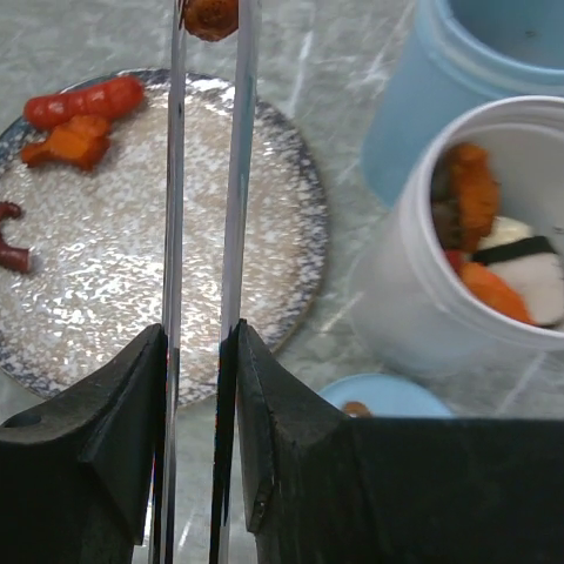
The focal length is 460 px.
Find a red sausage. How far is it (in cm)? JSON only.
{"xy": [113, 99], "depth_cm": 35.4}
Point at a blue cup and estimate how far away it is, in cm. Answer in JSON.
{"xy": [472, 53], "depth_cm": 20.4}
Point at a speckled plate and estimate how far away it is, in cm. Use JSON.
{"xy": [49, 323], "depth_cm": 33.1}
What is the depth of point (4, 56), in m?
0.417
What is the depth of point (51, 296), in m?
0.337
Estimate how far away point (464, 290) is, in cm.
17.2
